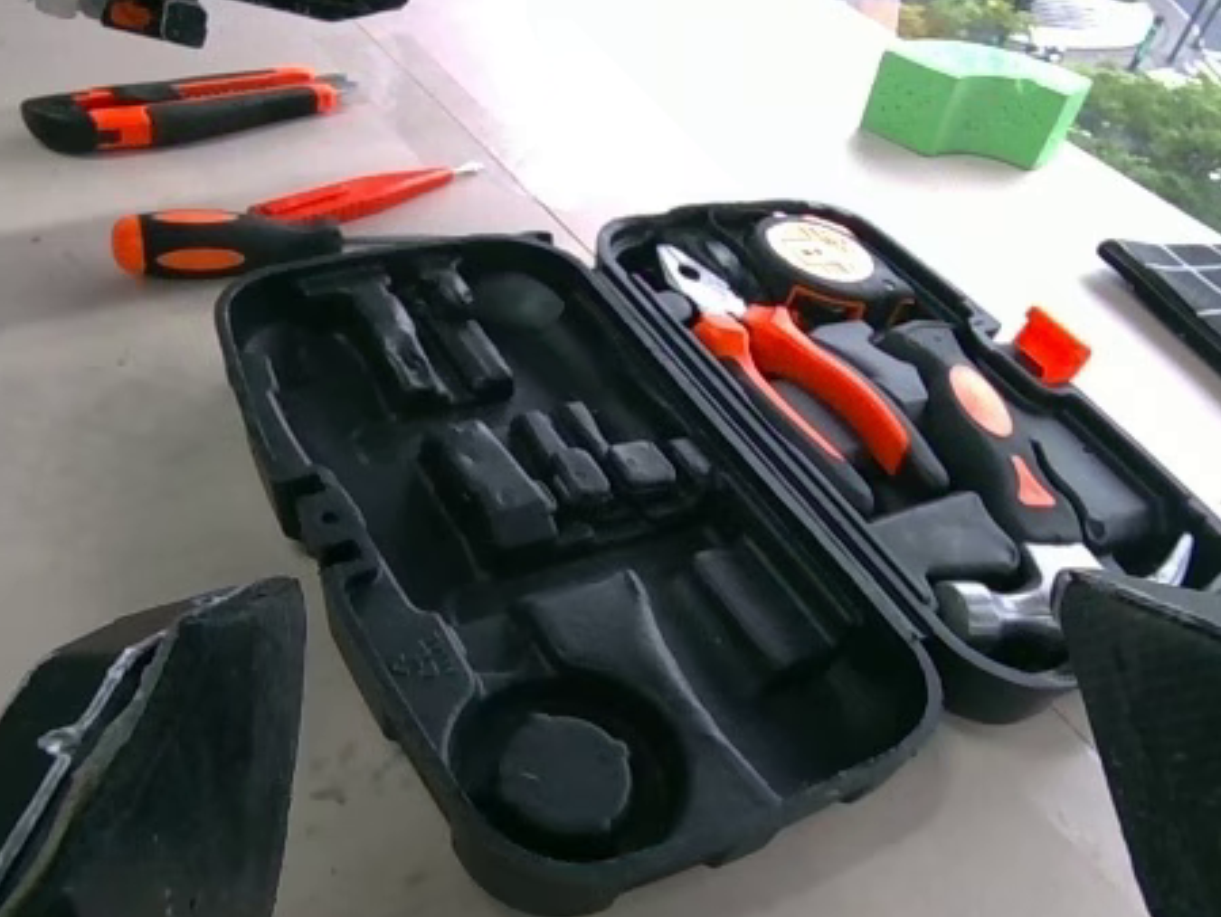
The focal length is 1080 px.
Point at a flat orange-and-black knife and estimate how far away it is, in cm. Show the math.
Position in the image: (175, 107)
Opposite edges: (29, 129), (342, 95)
Apparent size = sqrt((342 - 29)^2 + (129 - 95)^2) = 315 px
True size ≈ 14.6 cm
Distance from the camera = focal length * true size / apparent size = 1080 * 14.6 / 315 = 50.1 cm
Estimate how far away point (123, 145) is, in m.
0.466
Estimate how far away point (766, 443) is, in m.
0.352
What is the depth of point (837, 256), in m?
0.442
